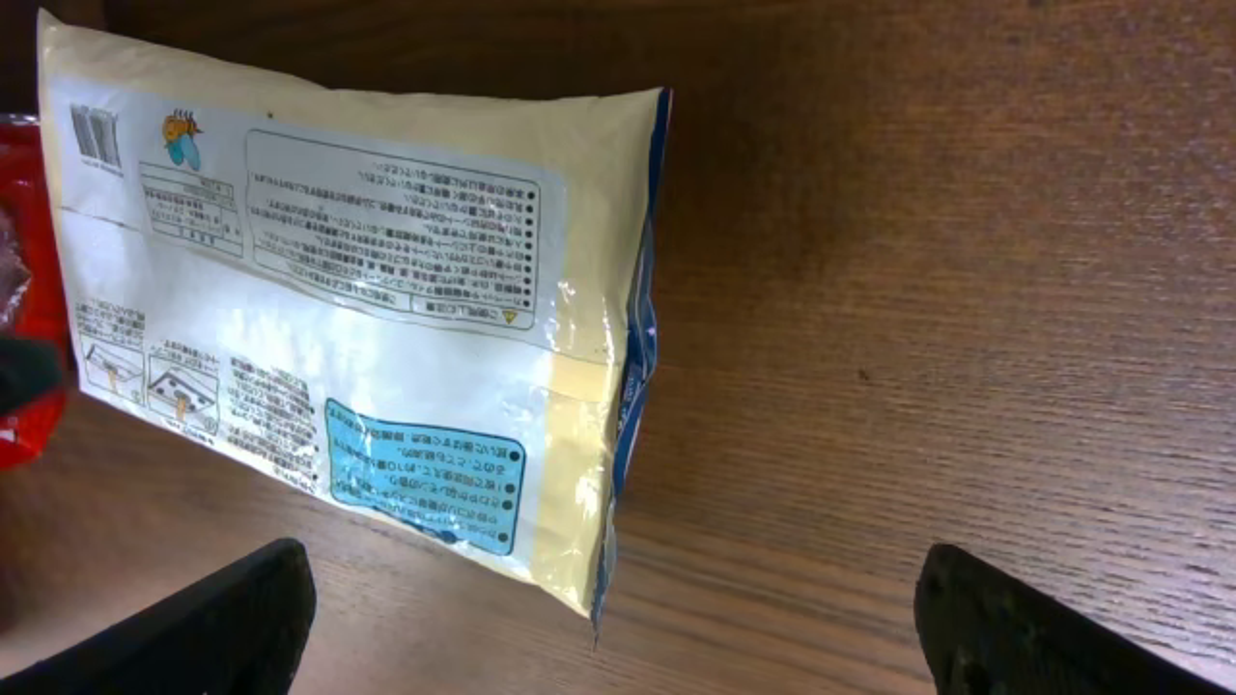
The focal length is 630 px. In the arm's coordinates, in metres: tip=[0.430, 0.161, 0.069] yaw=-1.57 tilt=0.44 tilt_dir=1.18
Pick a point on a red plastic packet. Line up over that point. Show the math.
Red plastic packet: pixel (41, 315)
Where the gripper would land: (730, 410)
Error right in the picture ≈ -0.266 m
Error up in the picture ≈ 0.006 m
Picture right, in the arm's axes = (cos(yaw), sin(yaw)) = (cos(-1.57), sin(-1.57)) = (0.001, -1.000)
Picture up, in the arm's axes = (-sin(yaw), cos(yaw)) = (1.000, 0.001)
Move = error right × picture right + error up × picture up = -0.266 × (0.001, -1.000) + 0.006 × (1.000, 0.001) = (0.006, 0.266) m
Goal = tip + move = (0.430, 0.161) + (0.006, 0.266) = (0.436, 0.427) m
Distance to move = √(0.006² + 0.266²) = 0.266 m
Lined up to begin with (within 0.02 m)? 0.266 ≥ 0.02, so no
